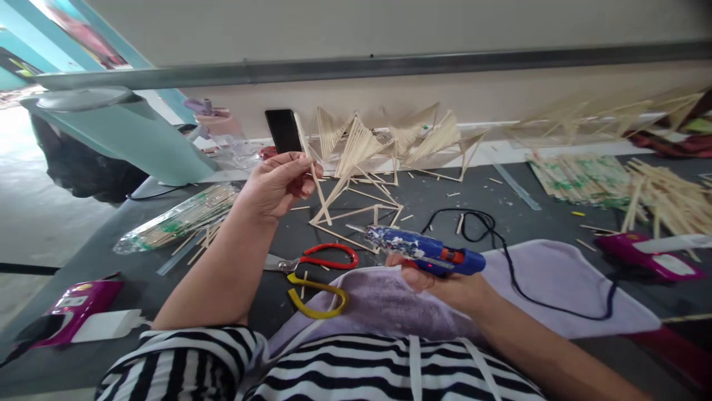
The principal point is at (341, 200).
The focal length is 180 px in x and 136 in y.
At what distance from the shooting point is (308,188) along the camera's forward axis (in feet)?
0.66

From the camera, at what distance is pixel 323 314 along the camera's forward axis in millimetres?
260

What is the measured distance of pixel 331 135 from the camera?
0.50 m

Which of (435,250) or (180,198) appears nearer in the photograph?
(435,250)

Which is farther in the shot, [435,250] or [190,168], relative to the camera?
[190,168]

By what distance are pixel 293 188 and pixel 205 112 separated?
1.187ft

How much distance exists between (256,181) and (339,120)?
464 mm

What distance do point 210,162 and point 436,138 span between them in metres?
0.63

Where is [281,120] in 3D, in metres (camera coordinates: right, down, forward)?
(-0.168, -0.297, 0.492)

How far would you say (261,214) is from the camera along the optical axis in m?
0.21

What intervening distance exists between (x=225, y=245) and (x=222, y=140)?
0.39 meters

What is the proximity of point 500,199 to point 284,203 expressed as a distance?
19.79 inches

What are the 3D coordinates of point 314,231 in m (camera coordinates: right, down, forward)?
(-0.059, 0.089, 0.377)

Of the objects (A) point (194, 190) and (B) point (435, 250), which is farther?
(A) point (194, 190)

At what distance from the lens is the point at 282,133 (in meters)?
0.51

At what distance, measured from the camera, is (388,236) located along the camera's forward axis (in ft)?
0.55

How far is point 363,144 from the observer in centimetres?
44.8

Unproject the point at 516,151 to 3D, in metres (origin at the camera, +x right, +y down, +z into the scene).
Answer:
(0.551, -0.203, 0.554)

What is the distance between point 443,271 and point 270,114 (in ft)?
1.94

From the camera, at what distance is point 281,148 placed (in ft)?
1.75

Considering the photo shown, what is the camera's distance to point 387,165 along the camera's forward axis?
52.5 cm
